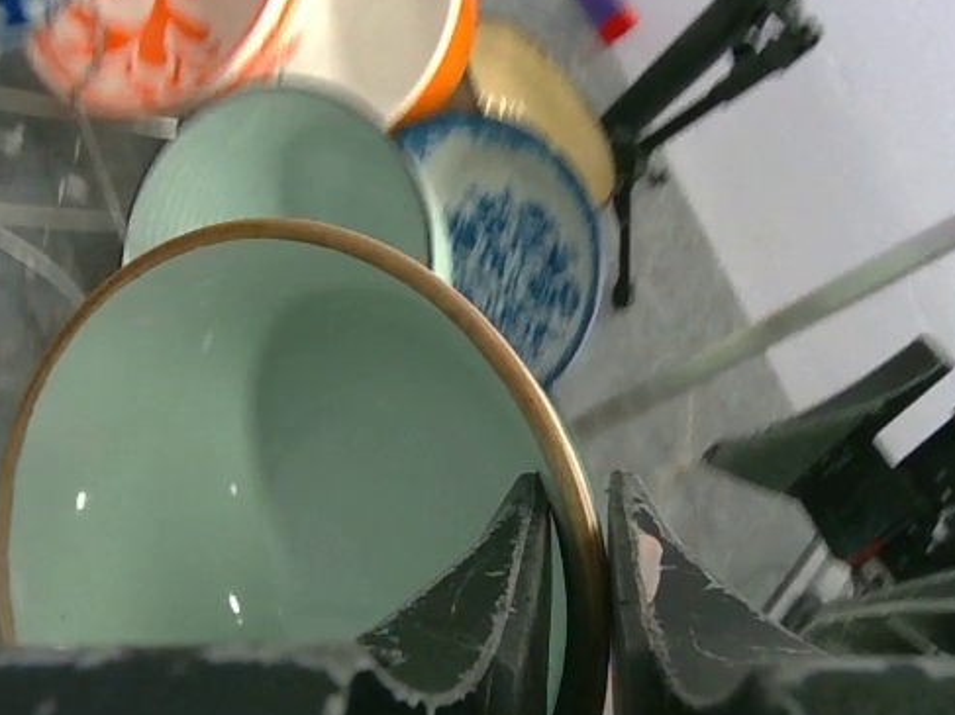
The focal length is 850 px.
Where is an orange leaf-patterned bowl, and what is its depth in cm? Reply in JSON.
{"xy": [157, 42], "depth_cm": 30.4}
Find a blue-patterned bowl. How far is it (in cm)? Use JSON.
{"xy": [504, 185], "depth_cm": 33.7}
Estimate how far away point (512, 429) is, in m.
0.15
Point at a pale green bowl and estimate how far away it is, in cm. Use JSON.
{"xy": [285, 420], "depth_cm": 17.4}
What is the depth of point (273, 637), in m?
0.17
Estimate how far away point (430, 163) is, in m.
0.33
